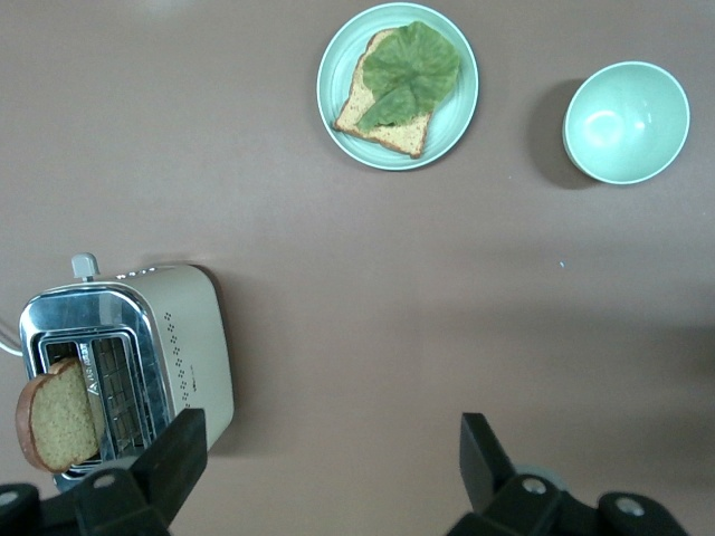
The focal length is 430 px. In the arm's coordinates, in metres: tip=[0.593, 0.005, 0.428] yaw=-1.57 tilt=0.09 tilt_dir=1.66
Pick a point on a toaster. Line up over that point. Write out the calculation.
Toaster: at (142, 329)
Spot straight below the gripper: (381, 287)
Error right in the image ≈ -0.237 m
Error up in the image ≈ -0.018 m
Image right, in the arm's axes = (cos(yaw), sin(yaw)) = (cos(-1.57), sin(-1.57)) = (0.001, -1.000)
Image up, in the arm's axes = (-sin(yaw), cos(yaw)) = (1.000, 0.001)
Move = error right * image right + error up * image up = -0.237 * (0.001, -1.000) + (-0.018) * (1.000, 0.001) = (-0.018, 0.237) m
New position = tip + move = (0.593, 0.005) + (-0.018, 0.237) = (0.575, 0.242) m
Length of the move = sqrt((-0.018)^2 + 0.237^2) = 0.238 m
Lined up already (within 0.02 m)? 0.238 >= 0.02, so no
